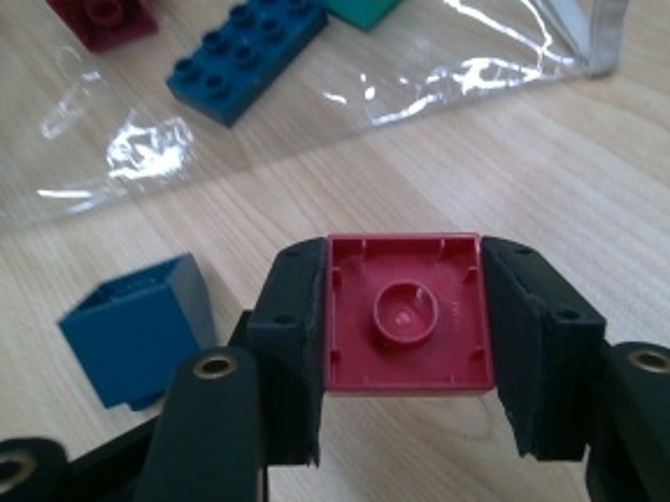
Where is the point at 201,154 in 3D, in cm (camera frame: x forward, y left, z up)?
(19.1, 5.0, 3.6)

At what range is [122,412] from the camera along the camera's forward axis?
0.16m

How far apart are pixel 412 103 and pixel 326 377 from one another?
12.8 centimetres

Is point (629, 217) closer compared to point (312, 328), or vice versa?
point (312, 328)

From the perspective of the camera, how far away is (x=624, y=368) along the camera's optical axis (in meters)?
0.06

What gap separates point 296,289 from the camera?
3.17 inches

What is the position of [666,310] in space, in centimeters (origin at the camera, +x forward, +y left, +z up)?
(14.1, -9.6, -1.7)

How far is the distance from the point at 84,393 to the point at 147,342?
4.0cm

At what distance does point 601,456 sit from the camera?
0.216 feet

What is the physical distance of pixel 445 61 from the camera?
190mm

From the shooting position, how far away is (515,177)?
16.6 cm

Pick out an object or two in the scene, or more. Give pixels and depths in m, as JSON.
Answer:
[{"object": "red block", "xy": [405, 314], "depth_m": 0.091}]

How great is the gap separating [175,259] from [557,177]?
5.00 inches

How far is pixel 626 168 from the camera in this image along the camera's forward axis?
16.1cm

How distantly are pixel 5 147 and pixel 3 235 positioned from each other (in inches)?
1.62

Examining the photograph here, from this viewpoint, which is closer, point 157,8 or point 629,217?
point 629,217

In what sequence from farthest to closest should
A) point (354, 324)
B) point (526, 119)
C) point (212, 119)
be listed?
point (212, 119) → point (526, 119) → point (354, 324)

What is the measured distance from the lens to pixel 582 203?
0.16 meters
